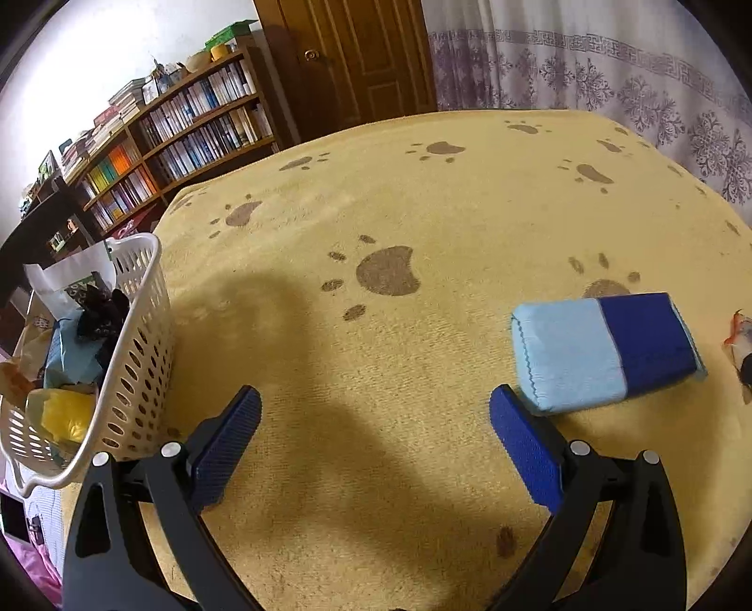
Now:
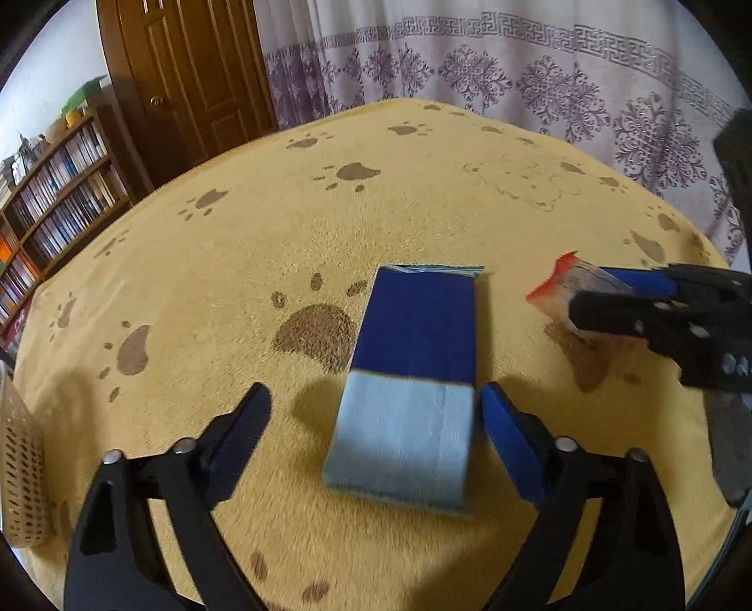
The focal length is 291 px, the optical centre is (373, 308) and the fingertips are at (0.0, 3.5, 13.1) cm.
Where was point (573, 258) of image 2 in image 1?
[740, 315]
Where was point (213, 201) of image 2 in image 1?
[450, 152]
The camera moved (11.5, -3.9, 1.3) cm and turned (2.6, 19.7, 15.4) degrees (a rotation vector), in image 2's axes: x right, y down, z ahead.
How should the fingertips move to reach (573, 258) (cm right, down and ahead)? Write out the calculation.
In image 1: (740, 315)
Lens distortion: too large to triangulate
Estimated depth: about 13.9 cm
Right of the camera: about 11.8 cm
Down from the camera: about -2.9 cm
From the fingertips = (right, down, depth) - fingertips = (11.8, -2.9, 13.9) - (0.0, 3.5, 13.1) = (11.8, -6.4, 0.8) cm
Is that point where the fingertips would close? no
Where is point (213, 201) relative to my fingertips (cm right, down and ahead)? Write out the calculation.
In image 1: (450, 152)
Lens distortion: too large to triangulate
Estimated depth: about 26.2 cm
Right of the camera: about -17.2 cm
Down from the camera: about -11.4 cm
From the fingertips = (right, down, depth) - fingertips = (-17.2, -11.4, 26.2) - (0.0, 3.5, 13.1) = (-17.2, -14.9, 13.1) cm
Is that point where the fingertips would close? no
